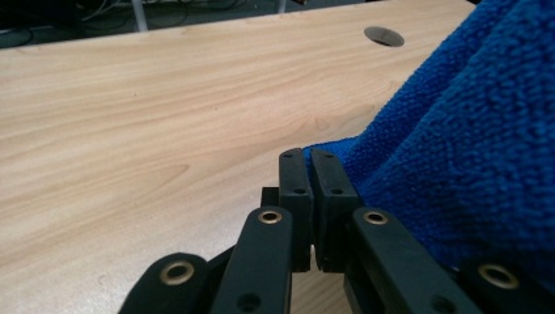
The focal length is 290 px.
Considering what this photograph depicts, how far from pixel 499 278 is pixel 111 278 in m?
0.148

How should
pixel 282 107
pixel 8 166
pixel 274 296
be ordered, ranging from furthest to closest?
pixel 282 107
pixel 8 166
pixel 274 296

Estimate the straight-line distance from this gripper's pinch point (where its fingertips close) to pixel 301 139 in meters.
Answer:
0.098

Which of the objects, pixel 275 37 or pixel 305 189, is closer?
pixel 305 189

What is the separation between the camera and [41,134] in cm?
18.1

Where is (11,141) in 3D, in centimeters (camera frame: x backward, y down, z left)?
(-17.4, -1.0, 16.4)

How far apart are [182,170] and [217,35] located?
0.173 meters

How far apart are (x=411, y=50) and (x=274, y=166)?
0.246 metres

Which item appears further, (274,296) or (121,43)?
(121,43)

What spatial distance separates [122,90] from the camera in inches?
8.55

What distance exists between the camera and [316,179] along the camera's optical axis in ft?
0.297

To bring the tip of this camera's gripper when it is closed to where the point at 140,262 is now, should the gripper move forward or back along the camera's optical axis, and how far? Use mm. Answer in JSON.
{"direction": "forward", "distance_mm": 26}

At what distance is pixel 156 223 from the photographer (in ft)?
0.503

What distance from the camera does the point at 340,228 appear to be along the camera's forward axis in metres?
0.079

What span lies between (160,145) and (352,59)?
21.1 centimetres

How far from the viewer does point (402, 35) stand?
34.8 cm

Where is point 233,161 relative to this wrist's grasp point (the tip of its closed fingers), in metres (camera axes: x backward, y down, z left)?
(-0.074, -0.005, 0.039)

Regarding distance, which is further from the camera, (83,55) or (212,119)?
(83,55)

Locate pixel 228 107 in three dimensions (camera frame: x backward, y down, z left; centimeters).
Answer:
(-22.0, -3.8, 3.8)

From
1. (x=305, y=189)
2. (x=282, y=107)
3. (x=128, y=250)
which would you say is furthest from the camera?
(x=282, y=107)

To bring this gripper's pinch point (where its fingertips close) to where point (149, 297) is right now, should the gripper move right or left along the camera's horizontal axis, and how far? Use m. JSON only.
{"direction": "left", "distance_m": 0.033}

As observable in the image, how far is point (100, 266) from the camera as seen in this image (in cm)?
13.6

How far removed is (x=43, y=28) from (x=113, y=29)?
0.978 ft

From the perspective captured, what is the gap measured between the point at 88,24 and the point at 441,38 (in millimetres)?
1664

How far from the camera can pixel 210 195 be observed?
0.169 m

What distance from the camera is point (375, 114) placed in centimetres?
24.0

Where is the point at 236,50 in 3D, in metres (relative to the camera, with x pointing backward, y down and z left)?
(-0.276, -0.104, 0.040)
